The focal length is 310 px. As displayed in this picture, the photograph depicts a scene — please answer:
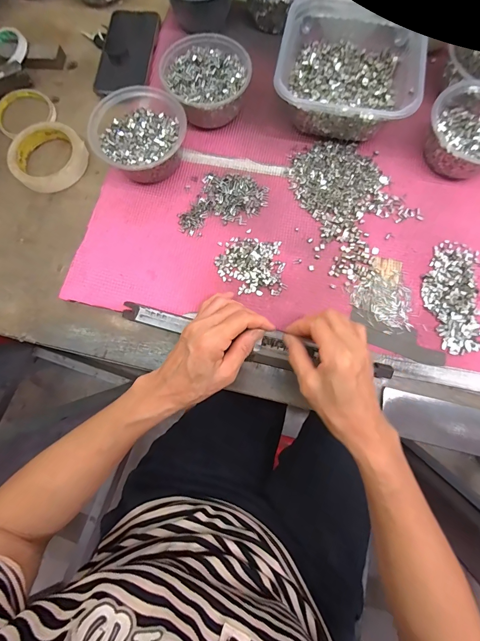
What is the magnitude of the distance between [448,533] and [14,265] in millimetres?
809

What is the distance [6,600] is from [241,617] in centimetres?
17.4

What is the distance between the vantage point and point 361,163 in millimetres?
396

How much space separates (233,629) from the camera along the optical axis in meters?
0.261

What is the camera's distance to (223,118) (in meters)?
0.394

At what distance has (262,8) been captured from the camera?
1.361ft

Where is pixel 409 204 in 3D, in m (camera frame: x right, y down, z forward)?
(0.221, -0.154, 0.390)

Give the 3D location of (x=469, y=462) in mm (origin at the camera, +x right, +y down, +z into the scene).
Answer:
(725, 438, 1007)

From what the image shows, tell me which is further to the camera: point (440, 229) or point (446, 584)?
point (440, 229)

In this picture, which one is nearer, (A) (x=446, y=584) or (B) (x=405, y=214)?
(A) (x=446, y=584)

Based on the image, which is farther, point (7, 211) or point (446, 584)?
point (7, 211)

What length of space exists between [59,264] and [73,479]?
0.251 meters

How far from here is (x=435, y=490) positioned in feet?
1.986

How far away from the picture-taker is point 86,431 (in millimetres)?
327

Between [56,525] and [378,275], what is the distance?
431 mm

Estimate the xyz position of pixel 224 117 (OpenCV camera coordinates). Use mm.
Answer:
(-20, -273, 394)

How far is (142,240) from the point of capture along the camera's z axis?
1.295ft

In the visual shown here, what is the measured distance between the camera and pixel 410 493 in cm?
28.3

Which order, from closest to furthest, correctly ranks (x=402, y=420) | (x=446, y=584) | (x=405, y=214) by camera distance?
(x=446, y=584)
(x=402, y=420)
(x=405, y=214)

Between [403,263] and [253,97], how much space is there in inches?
12.37

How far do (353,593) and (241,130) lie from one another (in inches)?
26.17

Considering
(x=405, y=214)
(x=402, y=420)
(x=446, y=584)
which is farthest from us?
(x=405, y=214)

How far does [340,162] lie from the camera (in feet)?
1.297
